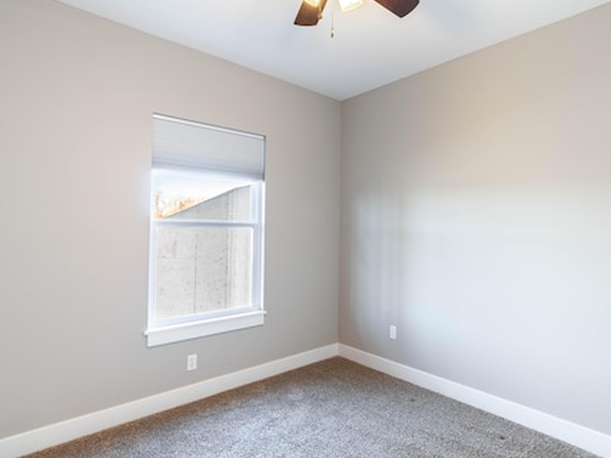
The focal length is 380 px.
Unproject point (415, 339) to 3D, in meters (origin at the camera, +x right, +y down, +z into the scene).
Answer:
(0.96, 0.95, 3.14)

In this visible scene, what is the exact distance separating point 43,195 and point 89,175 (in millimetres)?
264

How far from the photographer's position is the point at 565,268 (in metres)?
2.19

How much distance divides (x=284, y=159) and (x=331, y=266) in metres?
1.18

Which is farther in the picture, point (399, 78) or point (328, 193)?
point (328, 193)

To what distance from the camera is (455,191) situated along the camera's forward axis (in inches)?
111

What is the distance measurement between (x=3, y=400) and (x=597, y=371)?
3.43 metres

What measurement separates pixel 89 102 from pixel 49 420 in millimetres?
1959

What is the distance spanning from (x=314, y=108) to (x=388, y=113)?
76 cm

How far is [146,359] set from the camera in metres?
2.87

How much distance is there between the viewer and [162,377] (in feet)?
9.62

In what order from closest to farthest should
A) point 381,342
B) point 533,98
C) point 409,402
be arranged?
point 533,98, point 409,402, point 381,342

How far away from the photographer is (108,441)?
2.55 metres

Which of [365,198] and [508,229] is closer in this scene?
[508,229]

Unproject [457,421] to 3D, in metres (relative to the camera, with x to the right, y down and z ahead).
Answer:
(1.05, 1.32, 2.50)

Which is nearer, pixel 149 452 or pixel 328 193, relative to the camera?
pixel 149 452

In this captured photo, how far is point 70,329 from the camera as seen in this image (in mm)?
2601

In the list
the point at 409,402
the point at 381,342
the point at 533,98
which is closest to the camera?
the point at 533,98

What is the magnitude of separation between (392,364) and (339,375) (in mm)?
483

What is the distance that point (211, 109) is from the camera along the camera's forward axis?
3.11 m

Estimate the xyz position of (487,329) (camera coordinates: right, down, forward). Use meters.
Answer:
(1.34, 0.74, 2.62)

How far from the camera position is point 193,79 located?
3016 mm

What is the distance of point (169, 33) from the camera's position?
2.80m
